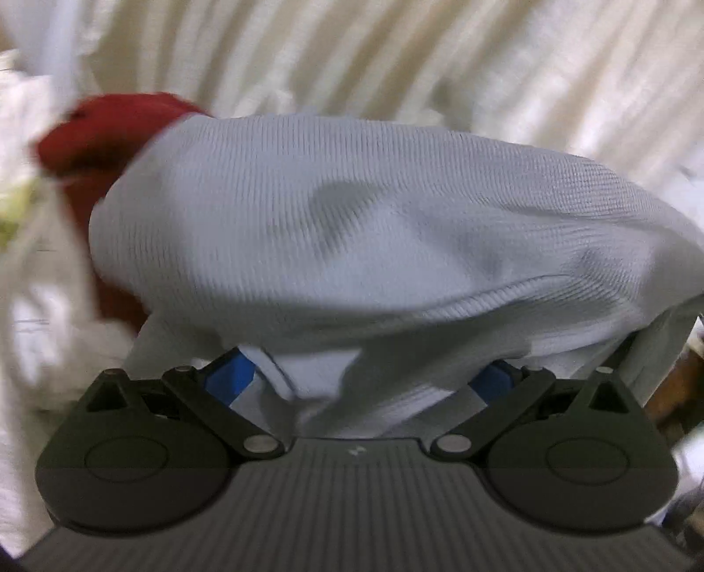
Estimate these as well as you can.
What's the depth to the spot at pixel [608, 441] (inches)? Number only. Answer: 1.9
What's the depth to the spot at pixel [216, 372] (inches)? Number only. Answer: 4.0
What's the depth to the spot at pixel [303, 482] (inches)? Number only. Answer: 2.0
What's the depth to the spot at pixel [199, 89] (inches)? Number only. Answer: 20.6
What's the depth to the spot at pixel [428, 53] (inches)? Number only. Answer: 21.3
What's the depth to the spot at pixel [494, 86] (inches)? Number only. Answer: 22.6
